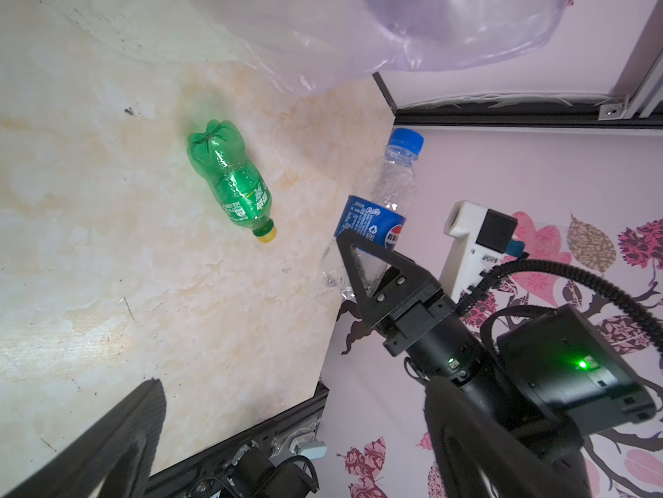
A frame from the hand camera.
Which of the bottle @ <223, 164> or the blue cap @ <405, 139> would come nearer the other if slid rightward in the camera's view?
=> The bottle
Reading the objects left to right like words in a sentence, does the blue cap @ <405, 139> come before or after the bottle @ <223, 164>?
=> After
